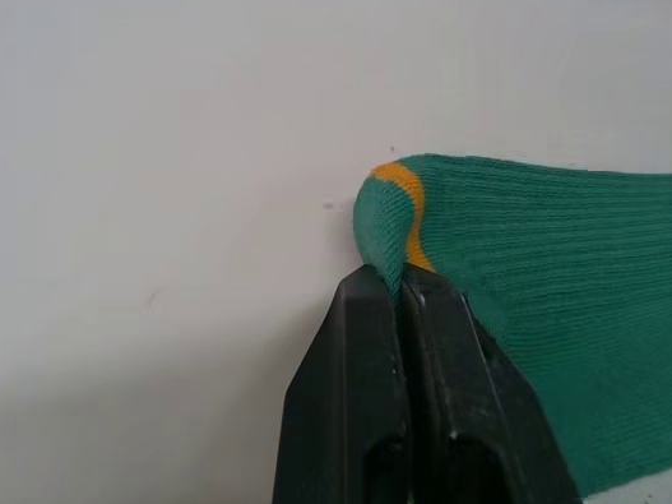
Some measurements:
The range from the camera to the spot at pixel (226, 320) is 9.9 cm.
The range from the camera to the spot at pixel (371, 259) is 9.5 cm.
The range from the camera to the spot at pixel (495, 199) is 11.3 cm.
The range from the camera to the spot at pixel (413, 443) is 6.5 cm.
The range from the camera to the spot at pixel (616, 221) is 12.8 cm.
